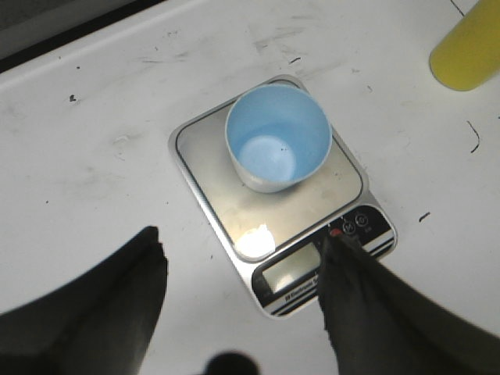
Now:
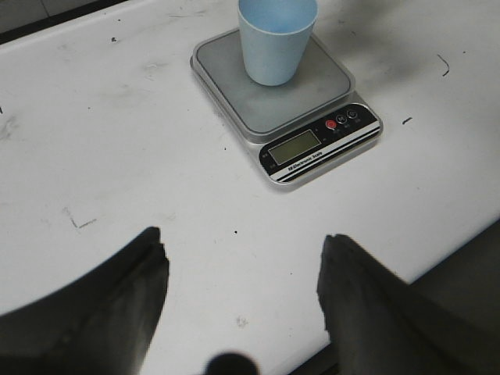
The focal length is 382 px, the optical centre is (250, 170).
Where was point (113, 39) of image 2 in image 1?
[72, 98]
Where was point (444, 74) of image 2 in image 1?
[472, 150]
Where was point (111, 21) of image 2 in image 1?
[68, 69]
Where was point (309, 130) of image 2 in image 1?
[311, 244]
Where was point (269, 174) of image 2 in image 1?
[263, 305]
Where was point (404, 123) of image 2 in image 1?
[421, 220]
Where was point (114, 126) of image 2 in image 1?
[78, 228]
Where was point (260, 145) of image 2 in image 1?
[252, 266]
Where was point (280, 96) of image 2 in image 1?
[277, 203]
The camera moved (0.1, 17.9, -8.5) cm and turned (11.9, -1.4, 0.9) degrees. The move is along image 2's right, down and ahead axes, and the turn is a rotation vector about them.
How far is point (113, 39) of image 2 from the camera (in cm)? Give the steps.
In image 1: (72, 98)
Lens distortion: small
Corrected for the turn = (72, 98) rotated by (-11.9, 1.4, -0.9) degrees = (86, 181)
Disparity in y = 181 − 39 = 142 px
Pixels from centre = 181 − 170 = 11 px
Depth = (focal length × move down − pixels from centre × move ahead) / disparity = (382 × 17.9 − 11 × (-8.5)) / 142 = (6837.8 − (-93.5)) / 142 = 6931.3 / 142 = 48.8 cm
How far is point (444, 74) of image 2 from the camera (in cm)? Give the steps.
In image 1: (472, 150)
Lens distortion: small
Corrected for the turn = (472, 150) rotated by (-11.9, 1.4, -0.9) degrees = (487, 226)
Disparity in y = 226 − 74 = 152 px
Pixels from centre = 226 − 170 = 56 px
Depth = (focal length × move down − pixels from centre × move ahead) / disparity = (382 × 17.9 − 56 × (-8.5)) / 152 = (6837.8 − (-476)) / 152 = 7313.8 / 152 = 48.1 cm
